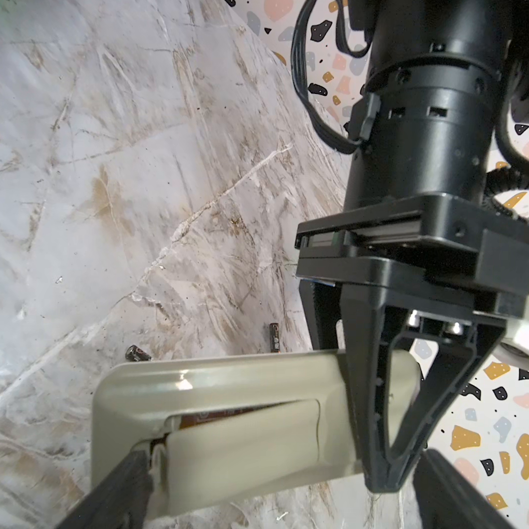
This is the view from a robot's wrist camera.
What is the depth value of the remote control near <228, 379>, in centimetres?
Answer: Somewhere near 11.2 centimetres.
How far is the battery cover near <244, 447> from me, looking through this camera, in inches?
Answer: Maybe 4.4 inches.
